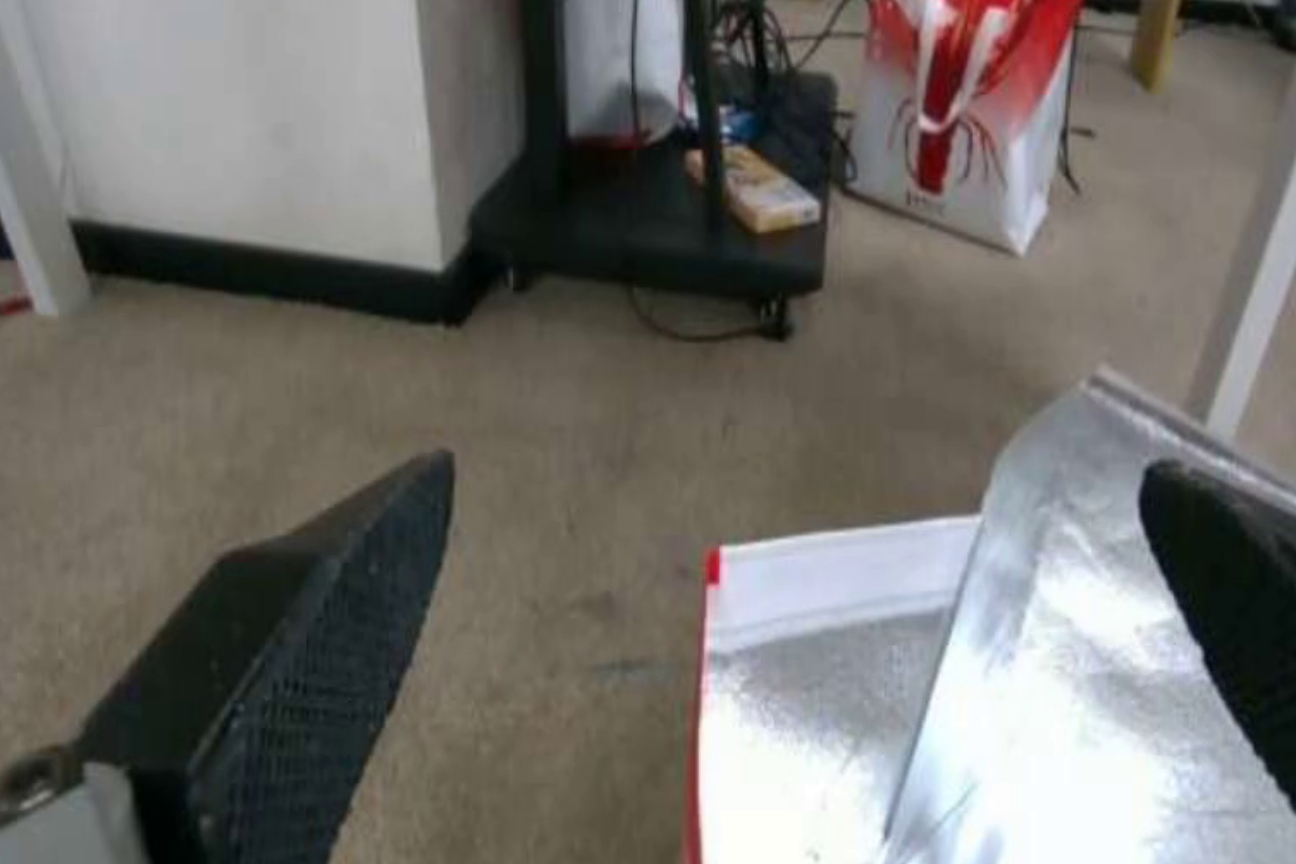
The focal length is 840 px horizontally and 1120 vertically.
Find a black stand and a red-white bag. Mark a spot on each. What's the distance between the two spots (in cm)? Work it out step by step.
Black stand: at (630, 221), depth ≈ 100.0 cm
Red-white bag: at (957, 131), depth ≈ 117.0 cm
Gap across the image ≈ 45.9 cm
Depth gap = 117.0 − 100.0 = 17.0 cm
Distance = √(gap across the image² + depth gap²) = √(45.9² + 17.0²) = 48.9 cm
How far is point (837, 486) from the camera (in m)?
0.800
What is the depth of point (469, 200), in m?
0.981
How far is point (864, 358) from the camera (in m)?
0.972
